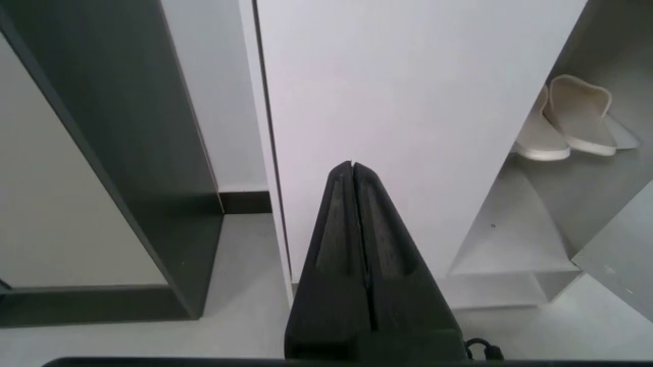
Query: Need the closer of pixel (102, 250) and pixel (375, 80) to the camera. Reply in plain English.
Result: That's pixel (375, 80).
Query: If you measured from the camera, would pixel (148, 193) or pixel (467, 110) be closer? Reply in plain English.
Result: Pixel (467, 110).
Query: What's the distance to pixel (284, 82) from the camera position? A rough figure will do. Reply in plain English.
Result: I'd estimate 29 centimeters.
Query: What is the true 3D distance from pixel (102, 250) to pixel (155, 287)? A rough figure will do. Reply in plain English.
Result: Approximately 11 centimeters.
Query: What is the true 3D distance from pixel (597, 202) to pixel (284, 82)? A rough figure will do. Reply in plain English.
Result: It comes to 52 centimeters.
